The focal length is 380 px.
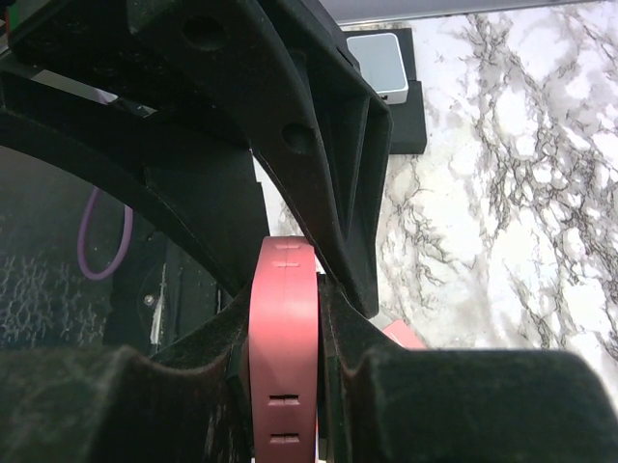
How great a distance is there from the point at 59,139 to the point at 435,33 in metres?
0.597

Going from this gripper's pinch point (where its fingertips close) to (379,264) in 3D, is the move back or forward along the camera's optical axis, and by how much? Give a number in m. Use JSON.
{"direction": "forward", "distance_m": 0.273}

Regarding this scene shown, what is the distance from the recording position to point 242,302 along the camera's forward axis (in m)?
0.111

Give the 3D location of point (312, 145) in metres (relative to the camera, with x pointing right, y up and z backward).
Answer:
(0.000, 0.022, -0.096)

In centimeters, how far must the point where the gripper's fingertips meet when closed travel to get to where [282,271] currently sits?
4.7

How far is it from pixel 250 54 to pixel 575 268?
1.469 ft

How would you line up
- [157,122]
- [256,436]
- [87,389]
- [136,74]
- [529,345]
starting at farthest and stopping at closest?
[529,345] > [157,122] > [136,74] > [256,436] > [87,389]

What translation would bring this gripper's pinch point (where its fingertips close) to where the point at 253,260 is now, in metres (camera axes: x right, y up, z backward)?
(-0.018, 0.009, -0.005)

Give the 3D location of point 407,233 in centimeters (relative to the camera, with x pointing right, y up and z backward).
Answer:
(11.0, 0.0, -43.5)

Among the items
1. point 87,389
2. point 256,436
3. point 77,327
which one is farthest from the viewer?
point 77,327

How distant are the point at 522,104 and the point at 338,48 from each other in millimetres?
485

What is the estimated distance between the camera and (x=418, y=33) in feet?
1.854

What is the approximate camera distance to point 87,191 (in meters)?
0.493

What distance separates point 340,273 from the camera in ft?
0.411

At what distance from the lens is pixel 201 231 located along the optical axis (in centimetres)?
13.1

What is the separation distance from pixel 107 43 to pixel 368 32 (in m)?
0.533

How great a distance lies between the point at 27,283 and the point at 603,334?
2.086 ft

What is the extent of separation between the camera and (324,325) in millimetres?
94

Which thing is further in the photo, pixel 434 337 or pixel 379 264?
pixel 379 264

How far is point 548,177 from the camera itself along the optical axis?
1.473 ft

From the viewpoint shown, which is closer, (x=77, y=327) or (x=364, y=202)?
(x=364, y=202)

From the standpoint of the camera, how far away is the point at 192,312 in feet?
1.375

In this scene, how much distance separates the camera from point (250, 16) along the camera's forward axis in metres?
0.067

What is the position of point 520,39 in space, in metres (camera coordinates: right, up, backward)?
(0.304, 0.284, -0.544)

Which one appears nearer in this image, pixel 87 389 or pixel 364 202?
pixel 87 389

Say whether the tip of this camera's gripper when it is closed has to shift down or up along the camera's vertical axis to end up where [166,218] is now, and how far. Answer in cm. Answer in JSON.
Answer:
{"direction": "up", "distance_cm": 2.5}

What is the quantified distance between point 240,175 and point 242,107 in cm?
7.5
